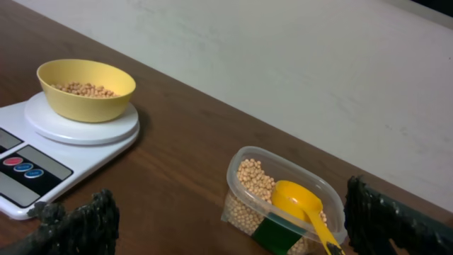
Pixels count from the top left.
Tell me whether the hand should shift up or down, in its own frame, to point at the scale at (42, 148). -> down
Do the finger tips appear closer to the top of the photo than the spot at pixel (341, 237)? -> yes
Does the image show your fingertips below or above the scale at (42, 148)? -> below
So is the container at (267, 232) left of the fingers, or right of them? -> right
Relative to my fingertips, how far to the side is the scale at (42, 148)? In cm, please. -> left 21.5
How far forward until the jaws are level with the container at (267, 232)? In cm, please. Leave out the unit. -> 12.0
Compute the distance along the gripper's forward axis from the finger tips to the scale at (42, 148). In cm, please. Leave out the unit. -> 15.9
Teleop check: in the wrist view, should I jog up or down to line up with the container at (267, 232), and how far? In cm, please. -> down 15.3
